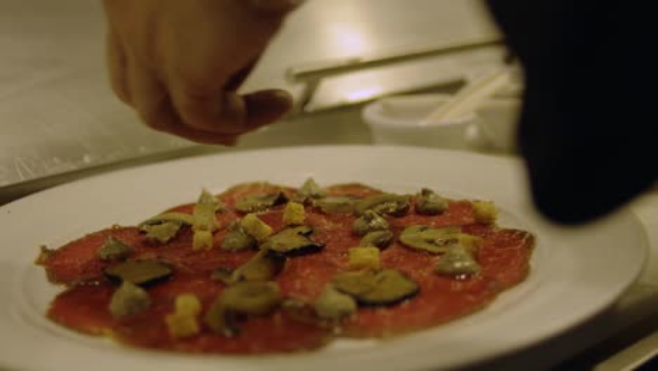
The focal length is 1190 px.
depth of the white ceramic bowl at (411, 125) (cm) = 73.1
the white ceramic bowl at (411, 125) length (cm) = 6.7
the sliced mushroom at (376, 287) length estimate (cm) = 3.5
